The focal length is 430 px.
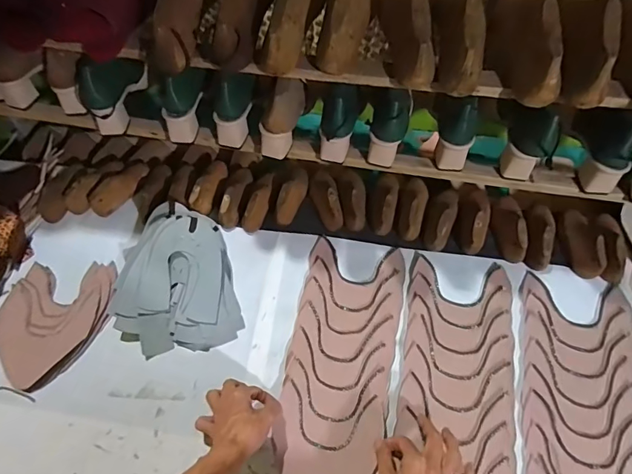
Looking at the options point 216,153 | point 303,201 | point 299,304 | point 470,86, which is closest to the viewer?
point 470,86

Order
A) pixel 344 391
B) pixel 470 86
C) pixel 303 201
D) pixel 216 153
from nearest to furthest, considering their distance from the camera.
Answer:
pixel 470 86 → pixel 344 391 → pixel 303 201 → pixel 216 153

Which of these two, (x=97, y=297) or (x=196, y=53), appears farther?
(x=97, y=297)

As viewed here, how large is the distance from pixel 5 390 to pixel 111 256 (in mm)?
267

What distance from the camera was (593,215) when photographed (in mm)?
843

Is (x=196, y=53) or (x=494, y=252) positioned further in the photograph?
(x=494, y=252)

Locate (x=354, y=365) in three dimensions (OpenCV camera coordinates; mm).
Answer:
(60, 205, 700)

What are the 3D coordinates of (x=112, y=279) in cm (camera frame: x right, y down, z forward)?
(-36.2, 7.5, 75.6)

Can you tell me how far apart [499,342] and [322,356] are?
0.930ft

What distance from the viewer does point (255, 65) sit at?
2.020 feet

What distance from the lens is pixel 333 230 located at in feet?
2.685

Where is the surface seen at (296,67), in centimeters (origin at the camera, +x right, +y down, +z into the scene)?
(-2.8, -24.0, 60.3)

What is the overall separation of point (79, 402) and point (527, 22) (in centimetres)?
84.3

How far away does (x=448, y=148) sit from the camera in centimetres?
72.4

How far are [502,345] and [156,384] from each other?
1.816 ft

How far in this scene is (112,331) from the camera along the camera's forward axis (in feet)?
2.358

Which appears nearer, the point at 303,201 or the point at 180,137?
the point at 180,137

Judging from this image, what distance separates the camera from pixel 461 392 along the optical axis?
2.217 feet

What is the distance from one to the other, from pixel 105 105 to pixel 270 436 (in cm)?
61.2

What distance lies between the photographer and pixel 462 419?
65.5cm

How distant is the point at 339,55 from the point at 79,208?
1.962 feet

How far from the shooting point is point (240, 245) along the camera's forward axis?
81.0cm

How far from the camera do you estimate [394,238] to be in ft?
2.709
